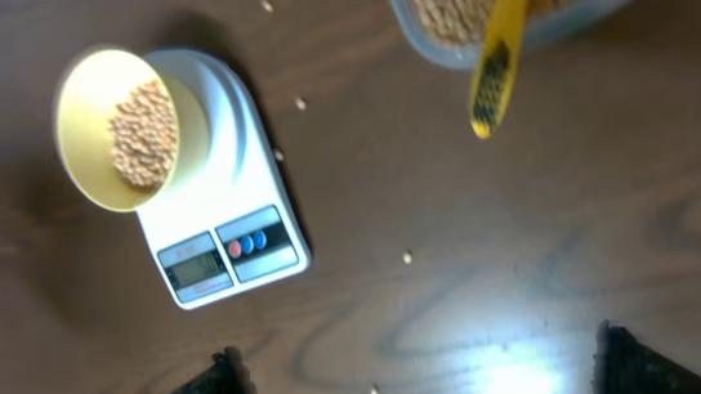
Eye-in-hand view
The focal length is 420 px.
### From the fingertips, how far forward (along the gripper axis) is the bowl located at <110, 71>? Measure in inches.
10.5 in or so.

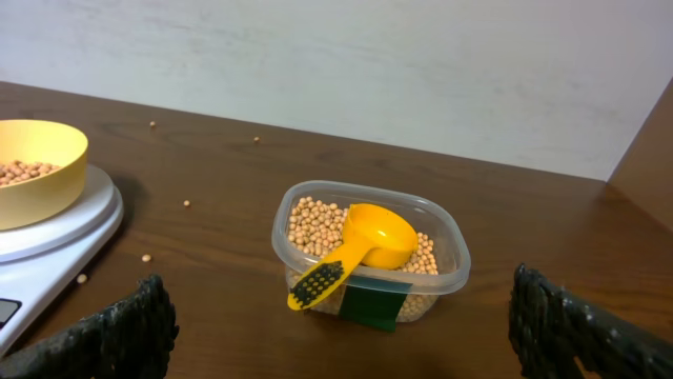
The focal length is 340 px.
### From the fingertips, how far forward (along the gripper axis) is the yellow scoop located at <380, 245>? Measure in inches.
5.9 in or so.

